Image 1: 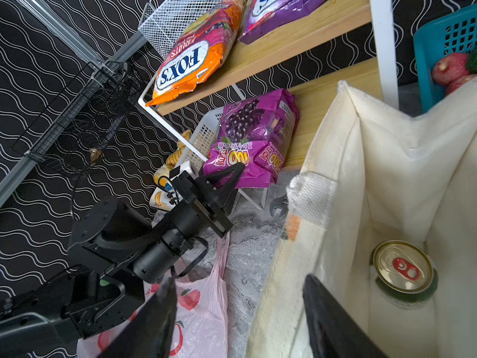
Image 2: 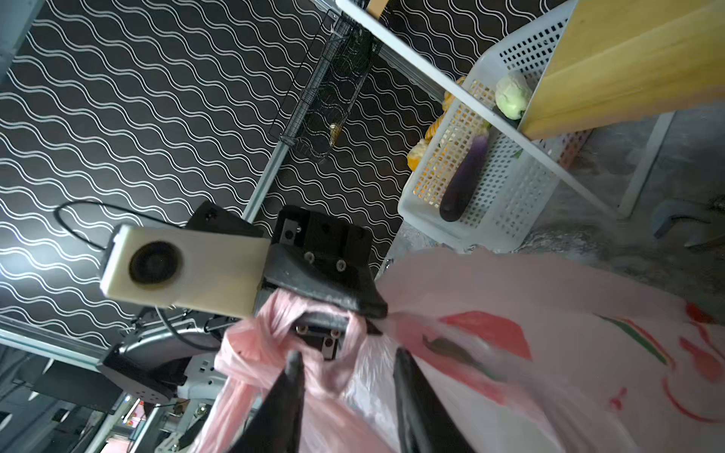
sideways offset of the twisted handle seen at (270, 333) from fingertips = Left by 1.4 inches.
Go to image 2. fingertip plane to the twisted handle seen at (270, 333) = 1.0 inches.
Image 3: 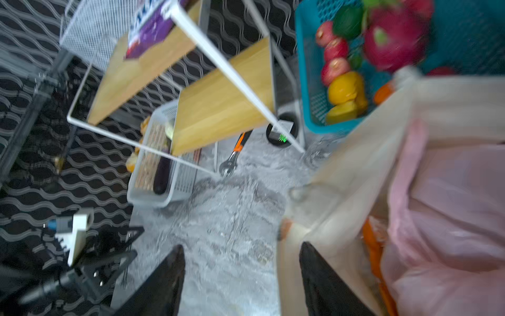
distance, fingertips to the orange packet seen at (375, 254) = 7.7 inches.
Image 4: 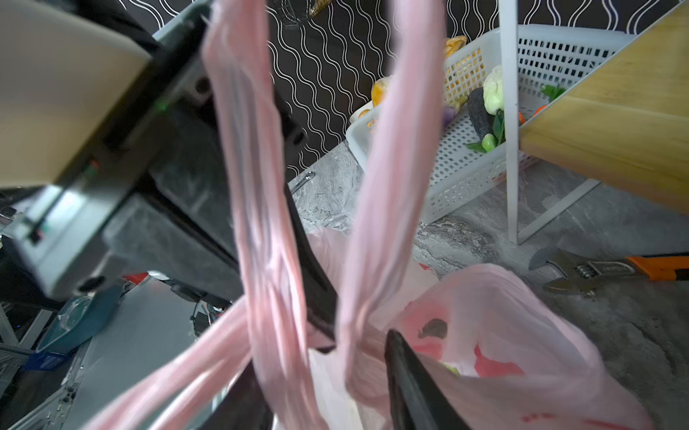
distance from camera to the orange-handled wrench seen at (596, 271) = 9.9 inches.
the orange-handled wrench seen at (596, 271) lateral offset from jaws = Right by 11.1 inches.
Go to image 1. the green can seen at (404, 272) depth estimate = 9.0 inches.
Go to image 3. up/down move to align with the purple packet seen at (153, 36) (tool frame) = Up by 4.3 inches.
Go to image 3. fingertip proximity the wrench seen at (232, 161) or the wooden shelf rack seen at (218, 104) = The wooden shelf rack.
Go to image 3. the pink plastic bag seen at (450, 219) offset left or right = Right by 7.3 inches.
